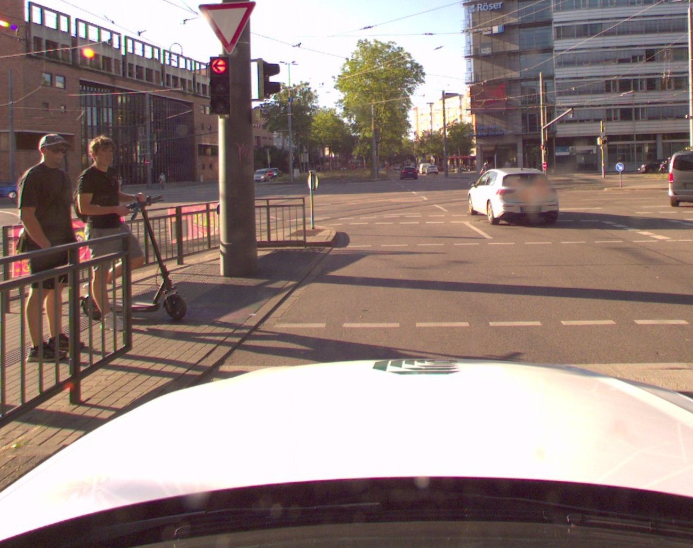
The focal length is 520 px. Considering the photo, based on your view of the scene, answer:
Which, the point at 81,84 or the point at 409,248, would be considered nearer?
the point at 409,248

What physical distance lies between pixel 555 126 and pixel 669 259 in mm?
53990

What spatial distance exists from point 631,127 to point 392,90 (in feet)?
106

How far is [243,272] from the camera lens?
7919 millimetres

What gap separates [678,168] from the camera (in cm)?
1492

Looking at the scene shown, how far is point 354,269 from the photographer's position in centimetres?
799

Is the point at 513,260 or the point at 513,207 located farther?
the point at 513,207

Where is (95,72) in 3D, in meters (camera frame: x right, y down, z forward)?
(-31.08, -24.71, 64.86)

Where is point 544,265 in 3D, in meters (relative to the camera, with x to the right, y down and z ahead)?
(2.99, -0.10, 7.62)

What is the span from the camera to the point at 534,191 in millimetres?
11864

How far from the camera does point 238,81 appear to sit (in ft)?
24.3

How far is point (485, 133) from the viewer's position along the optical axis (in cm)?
5912

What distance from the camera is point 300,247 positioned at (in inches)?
406

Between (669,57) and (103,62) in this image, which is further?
(103,62)

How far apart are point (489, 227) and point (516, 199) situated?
0.97 metres

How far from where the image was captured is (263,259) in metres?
9.15

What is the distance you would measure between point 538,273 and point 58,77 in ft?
218

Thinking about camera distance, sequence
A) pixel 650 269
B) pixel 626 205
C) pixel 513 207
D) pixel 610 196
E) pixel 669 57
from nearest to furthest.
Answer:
1. pixel 650 269
2. pixel 513 207
3. pixel 626 205
4. pixel 610 196
5. pixel 669 57

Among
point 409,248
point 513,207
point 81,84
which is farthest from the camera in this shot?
point 81,84

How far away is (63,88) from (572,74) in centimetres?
5834

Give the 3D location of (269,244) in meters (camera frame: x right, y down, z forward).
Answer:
(-1.48, -0.61, 10.62)

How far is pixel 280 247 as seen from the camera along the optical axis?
34.3 ft

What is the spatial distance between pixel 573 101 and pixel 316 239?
54190 mm
